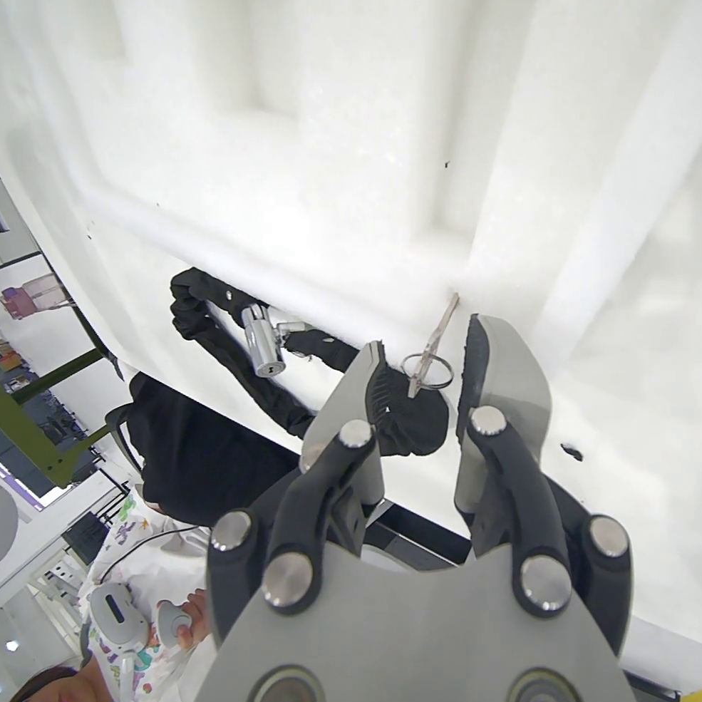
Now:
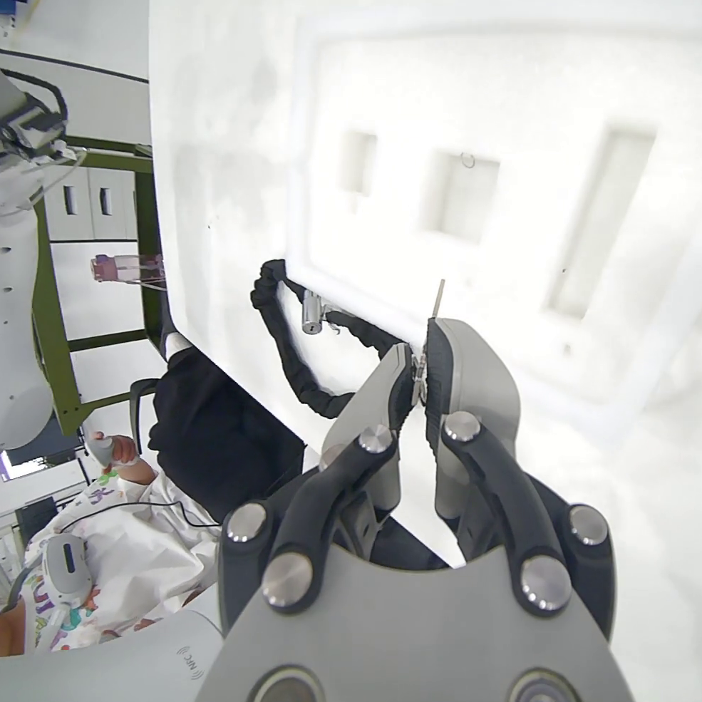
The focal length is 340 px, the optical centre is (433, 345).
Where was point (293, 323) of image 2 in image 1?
[245, 347]
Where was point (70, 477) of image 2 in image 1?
[102, 486]
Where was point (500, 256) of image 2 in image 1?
[586, 232]
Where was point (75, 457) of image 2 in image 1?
[97, 469]
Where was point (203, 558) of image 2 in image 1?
hidden
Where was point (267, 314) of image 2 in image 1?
[207, 342]
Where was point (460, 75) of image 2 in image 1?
out of view
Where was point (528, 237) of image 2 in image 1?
[651, 187]
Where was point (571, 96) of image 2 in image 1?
out of view
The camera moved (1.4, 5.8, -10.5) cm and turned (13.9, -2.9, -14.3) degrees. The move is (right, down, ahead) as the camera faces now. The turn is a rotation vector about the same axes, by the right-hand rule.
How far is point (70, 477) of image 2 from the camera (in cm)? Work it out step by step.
Same point in image 1: (102, 486)
Lens distortion: too large to triangulate
Depth: about 493.8 cm
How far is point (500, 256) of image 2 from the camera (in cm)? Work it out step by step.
Same point in image 1: (586, 232)
Lens distortion: small
Corrected for the turn = (586, 232) rotated by (-13.9, 2.9, 14.3) degrees = (614, 358)
Parallax in x = 614 - 500 = 114 px
Pixels from centre = 614 - 433 = 181 px
Depth = (focal length * move right - pixels from centre * move ahead) / parallax = (340 * 1.4 - 181 * (-10.5)) / 114 = (476 - (-1900.5)) / 114 = 2376.5 / 114 = 20.8 cm
